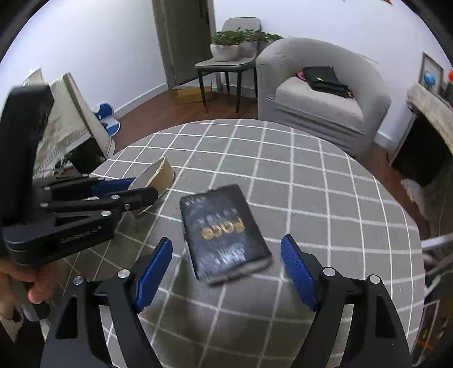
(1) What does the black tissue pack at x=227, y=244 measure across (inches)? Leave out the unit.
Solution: 2.1
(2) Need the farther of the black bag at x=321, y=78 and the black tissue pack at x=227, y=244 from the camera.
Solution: black bag
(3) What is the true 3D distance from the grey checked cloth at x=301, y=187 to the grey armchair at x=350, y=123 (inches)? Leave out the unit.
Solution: 31.1
